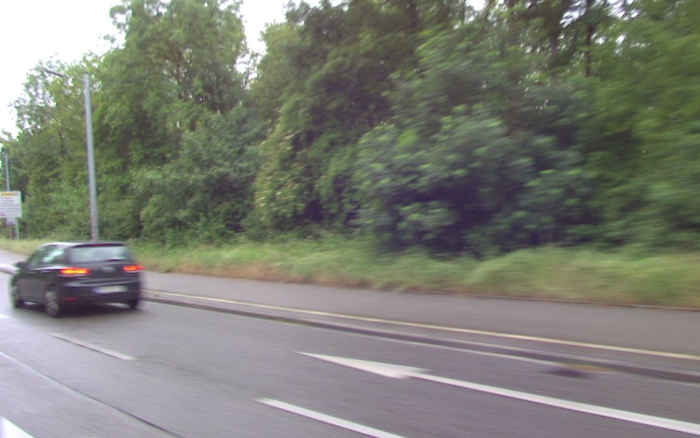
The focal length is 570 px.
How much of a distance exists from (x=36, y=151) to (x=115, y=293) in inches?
1994

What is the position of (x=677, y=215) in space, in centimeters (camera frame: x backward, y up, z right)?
(-1004, 6, 591)

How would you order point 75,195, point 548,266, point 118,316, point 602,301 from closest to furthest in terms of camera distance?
point 602,301
point 548,266
point 118,316
point 75,195

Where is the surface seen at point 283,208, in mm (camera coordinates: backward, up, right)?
(-20489, 365, -2343)

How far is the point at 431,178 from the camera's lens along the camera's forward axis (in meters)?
13.3

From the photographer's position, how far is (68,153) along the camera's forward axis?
56.5m

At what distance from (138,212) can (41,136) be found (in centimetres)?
3211

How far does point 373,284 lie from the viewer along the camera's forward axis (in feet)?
41.8

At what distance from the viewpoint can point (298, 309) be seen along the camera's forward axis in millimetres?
11129

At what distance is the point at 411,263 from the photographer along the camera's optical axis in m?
12.1

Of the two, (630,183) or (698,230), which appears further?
(630,183)

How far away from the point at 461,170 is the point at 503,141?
3.85 ft

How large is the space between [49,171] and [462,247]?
50.4 m

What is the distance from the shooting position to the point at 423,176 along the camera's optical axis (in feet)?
43.4

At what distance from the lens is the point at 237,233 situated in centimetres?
2483

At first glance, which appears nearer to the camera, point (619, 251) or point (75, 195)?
point (619, 251)

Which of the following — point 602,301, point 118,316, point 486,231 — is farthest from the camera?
point 486,231

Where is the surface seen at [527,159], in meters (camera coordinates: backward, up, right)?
(-13.00, 1.33, 4.07)

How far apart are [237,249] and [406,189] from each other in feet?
28.5

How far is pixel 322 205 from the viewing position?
21461 millimetres

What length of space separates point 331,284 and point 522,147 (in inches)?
217

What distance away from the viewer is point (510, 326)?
27.3ft
